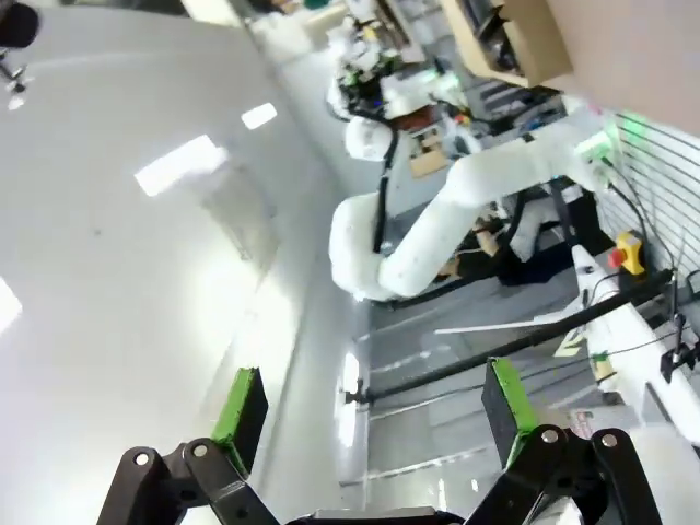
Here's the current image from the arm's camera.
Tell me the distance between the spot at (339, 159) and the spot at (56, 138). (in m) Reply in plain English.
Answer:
About 4.55 m, straight-line.
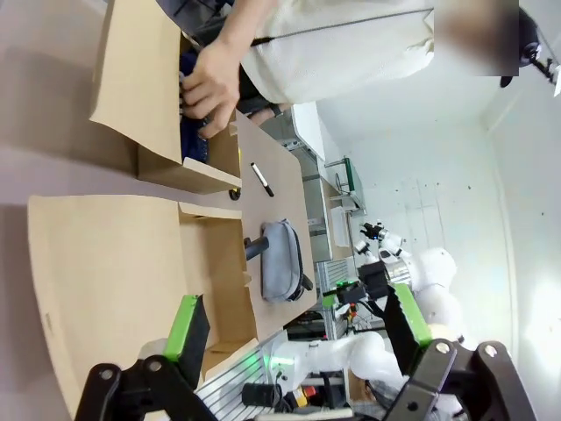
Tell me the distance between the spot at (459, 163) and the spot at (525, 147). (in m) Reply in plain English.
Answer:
About 0.87 m, straight-line.
